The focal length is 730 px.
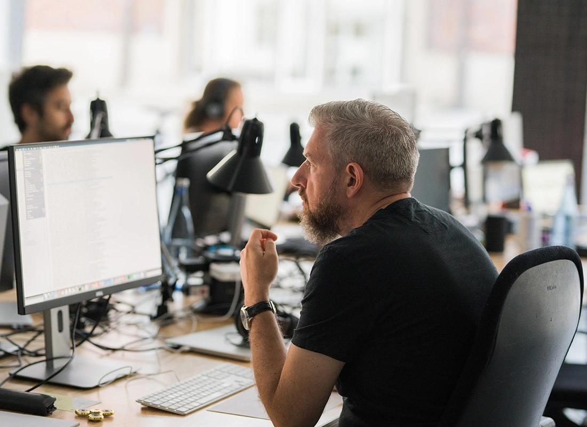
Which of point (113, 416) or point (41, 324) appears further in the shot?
point (41, 324)

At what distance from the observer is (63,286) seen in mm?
1538

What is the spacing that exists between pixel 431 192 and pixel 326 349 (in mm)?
1520

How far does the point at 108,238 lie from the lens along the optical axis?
164cm

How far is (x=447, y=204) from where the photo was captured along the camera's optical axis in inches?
110

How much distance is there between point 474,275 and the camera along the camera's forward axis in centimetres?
136

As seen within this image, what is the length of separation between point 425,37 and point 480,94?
62 centimetres

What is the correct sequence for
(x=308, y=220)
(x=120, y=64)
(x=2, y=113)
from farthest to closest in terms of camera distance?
(x=120, y=64) > (x=2, y=113) > (x=308, y=220)

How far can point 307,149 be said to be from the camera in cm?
149

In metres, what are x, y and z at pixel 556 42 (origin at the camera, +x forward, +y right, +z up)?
(4.89, 1.75, 1.13)

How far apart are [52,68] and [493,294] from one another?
7.38 feet

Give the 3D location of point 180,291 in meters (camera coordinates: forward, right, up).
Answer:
(2.36, -0.36, -0.25)

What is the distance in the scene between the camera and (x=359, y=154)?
1391 millimetres

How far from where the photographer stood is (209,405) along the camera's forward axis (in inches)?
58.4

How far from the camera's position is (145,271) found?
5.73 ft

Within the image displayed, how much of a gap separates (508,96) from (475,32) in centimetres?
88

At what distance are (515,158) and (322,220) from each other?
211cm

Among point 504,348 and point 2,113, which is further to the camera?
point 2,113

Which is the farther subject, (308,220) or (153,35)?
(153,35)

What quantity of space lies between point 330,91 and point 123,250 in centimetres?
416

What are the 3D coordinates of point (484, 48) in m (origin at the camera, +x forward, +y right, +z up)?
(5.75, 1.50, 1.29)

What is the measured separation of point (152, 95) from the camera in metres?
5.50

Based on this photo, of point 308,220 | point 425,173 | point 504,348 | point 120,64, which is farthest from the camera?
point 120,64
